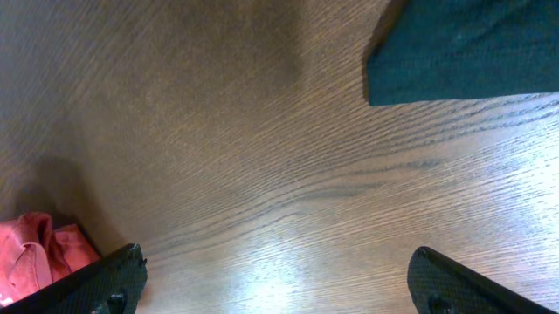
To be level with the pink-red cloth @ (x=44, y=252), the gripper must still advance 0.155 metres.
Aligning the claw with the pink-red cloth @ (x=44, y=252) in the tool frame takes 0.248 metres left and 0.146 metres down.
